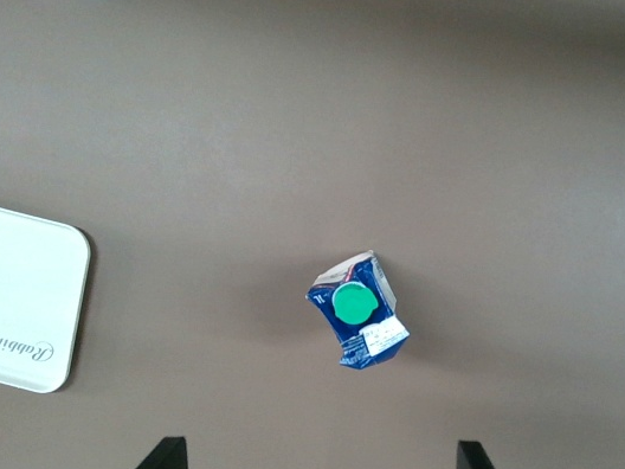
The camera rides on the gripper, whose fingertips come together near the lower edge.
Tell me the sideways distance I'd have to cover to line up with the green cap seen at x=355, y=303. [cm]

1.2 cm right.

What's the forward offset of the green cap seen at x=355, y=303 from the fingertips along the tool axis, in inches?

8.4 in.

